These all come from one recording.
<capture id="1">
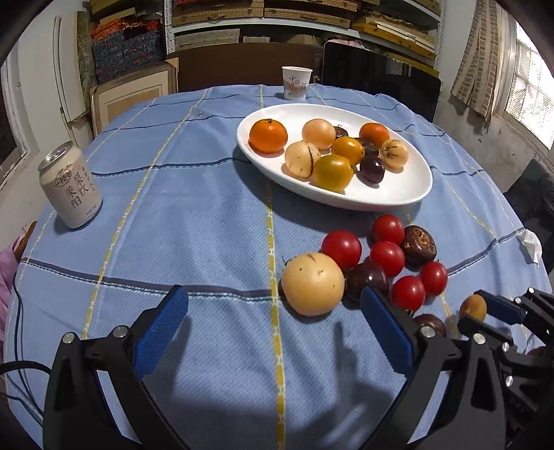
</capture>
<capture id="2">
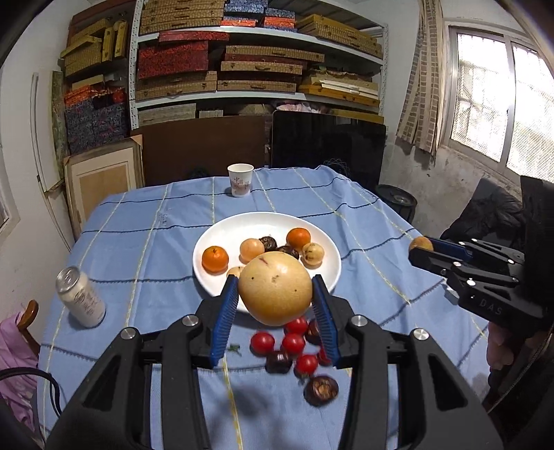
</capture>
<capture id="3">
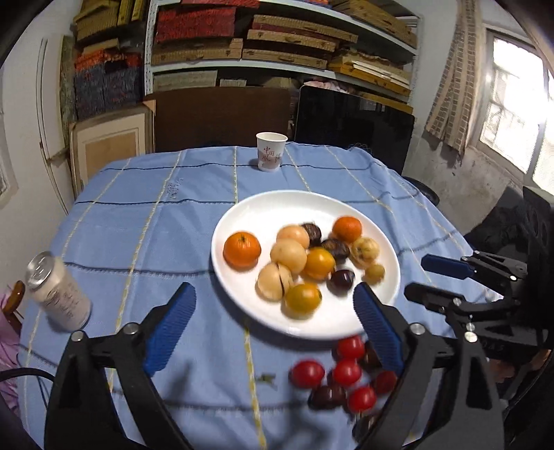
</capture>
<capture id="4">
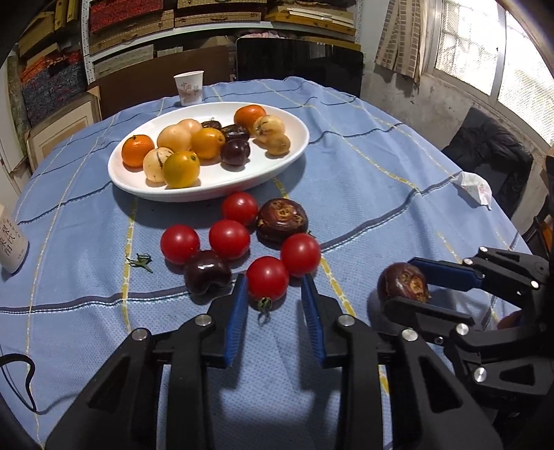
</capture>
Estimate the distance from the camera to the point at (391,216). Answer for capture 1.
16.8cm
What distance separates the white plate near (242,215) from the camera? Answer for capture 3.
31.7cm
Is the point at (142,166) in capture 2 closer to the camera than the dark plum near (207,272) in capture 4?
No
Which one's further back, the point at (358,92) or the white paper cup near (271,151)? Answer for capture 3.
The point at (358,92)
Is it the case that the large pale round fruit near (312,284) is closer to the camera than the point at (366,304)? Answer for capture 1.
No
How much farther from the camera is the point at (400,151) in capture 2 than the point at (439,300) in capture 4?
137.4cm
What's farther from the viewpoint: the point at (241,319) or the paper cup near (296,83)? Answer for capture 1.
The paper cup near (296,83)
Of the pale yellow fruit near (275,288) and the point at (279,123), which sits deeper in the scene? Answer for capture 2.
The point at (279,123)
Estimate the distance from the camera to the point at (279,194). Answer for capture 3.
36.1cm
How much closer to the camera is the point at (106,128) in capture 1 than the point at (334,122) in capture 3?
86.5cm
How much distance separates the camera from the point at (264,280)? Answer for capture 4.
12.0cm
